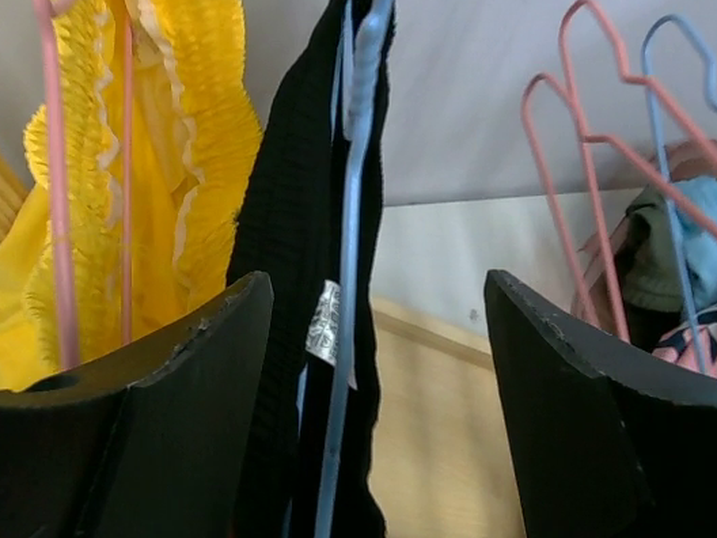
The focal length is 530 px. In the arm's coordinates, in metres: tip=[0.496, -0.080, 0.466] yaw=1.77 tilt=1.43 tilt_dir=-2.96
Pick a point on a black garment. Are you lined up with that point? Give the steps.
Black garment: pixel (298, 216)
Spot straight below the gripper: (355, 353)
Error right in the picture ~ -0.024 m
Error up in the picture ~ 0.046 m
Picture right, in the arm's axes = (cos(yaw), sin(yaw)) = (cos(1.77), sin(1.77)) = (-0.198, 0.980)
Picture up, in the arm's axes = (-sin(yaw), cos(yaw)) = (-0.980, -0.198)
Move = error right * picture right + error up * picture up = -0.024 * (-0.198, 0.980) + 0.046 * (-0.980, -0.198) = (-0.040, -0.033) m
New position = tip + move = (0.496, -0.080) + (-0.040, -0.033) = (0.456, -0.113) m
Distance to move = sqrt((-0.040)**2 + (-0.033)**2) = 0.052 m
Lined up (within 0.02 m)? 0.052 >= 0.02, so no
